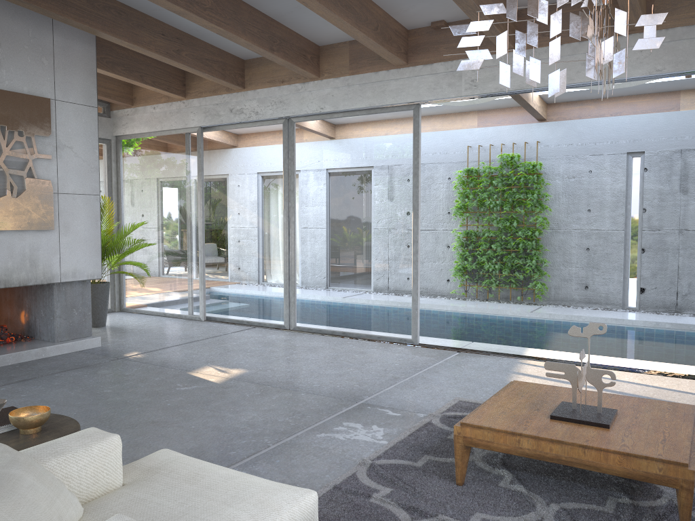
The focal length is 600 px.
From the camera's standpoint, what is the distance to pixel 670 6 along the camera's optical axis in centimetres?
527

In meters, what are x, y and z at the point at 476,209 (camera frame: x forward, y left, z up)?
(10.73, -2.31, 0.91)

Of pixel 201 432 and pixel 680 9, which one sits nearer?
pixel 201 432

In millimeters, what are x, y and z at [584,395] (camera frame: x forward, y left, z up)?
(3698, -1453, -828)

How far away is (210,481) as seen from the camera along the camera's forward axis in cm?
256

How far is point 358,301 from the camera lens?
7310mm

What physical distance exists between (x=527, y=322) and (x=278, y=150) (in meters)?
4.36

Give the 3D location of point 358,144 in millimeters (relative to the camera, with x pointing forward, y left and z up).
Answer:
(7183, -134, 1381)

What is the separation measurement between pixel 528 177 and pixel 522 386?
6729 mm

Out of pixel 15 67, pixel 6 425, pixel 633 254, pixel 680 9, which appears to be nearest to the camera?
pixel 6 425

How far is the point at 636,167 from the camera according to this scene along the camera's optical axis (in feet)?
30.9

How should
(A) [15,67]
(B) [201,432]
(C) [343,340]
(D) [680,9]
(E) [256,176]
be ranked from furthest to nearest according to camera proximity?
(E) [256,176] > (C) [343,340] > (A) [15,67] > (D) [680,9] > (B) [201,432]

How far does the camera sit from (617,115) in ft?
31.3

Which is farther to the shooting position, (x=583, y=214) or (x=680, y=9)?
(x=583, y=214)

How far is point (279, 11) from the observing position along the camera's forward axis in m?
6.26

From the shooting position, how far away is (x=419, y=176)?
22.3ft

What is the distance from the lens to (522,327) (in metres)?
8.42

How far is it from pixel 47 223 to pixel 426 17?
14.6 ft

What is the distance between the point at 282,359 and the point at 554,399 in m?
3.24

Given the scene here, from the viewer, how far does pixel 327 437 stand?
394 cm

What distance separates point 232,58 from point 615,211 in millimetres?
6289

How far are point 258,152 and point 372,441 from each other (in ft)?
16.5

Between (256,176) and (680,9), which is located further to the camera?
(256,176)
